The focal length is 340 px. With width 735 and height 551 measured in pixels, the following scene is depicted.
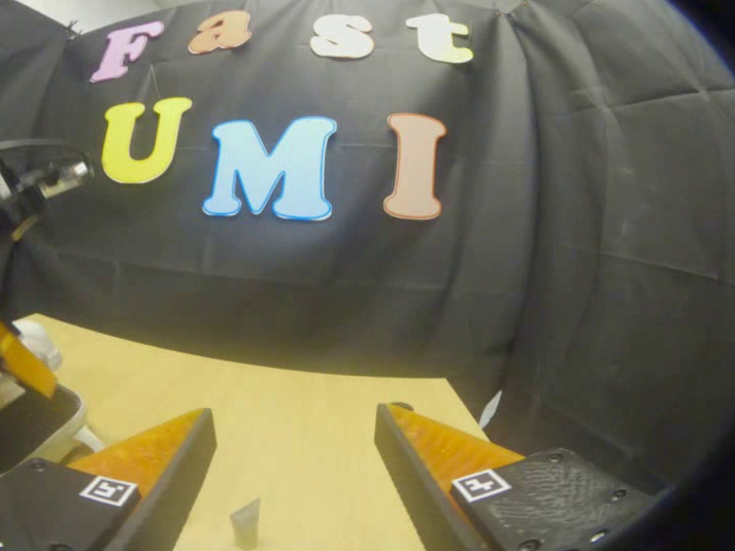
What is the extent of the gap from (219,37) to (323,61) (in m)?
0.379

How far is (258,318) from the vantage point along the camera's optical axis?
2.584ft

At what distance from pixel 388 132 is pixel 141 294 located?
32.97 inches

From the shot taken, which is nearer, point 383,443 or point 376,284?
point 383,443

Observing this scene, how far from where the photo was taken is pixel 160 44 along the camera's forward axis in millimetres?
670

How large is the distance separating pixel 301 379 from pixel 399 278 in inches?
13.98

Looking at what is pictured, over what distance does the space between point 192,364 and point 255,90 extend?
32.33 inches

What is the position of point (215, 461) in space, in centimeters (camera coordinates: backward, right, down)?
(-35.4, -19.2, 30.4)

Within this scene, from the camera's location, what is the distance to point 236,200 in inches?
29.80

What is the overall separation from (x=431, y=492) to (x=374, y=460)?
0.424 meters

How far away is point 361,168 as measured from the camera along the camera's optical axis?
771mm

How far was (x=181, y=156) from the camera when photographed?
28.74 inches

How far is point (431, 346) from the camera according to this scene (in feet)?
2.705

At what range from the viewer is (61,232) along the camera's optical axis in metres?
0.683

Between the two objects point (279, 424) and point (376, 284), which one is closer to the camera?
point (279, 424)

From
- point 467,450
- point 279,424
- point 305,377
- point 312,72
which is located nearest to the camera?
point 467,450

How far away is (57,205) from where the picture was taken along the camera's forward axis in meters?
0.668

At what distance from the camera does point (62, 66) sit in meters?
0.585

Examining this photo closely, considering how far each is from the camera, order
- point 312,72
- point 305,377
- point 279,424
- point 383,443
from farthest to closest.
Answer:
1. point 312,72
2. point 305,377
3. point 279,424
4. point 383,443

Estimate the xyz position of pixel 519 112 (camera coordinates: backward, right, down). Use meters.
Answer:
(-0.771, 0.472, -0.510)

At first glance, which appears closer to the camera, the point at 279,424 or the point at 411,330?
the point at 279,424

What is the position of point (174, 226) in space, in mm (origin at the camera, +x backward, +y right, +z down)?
(-747, -503, -148)

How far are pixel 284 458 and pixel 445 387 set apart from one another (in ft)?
1.337
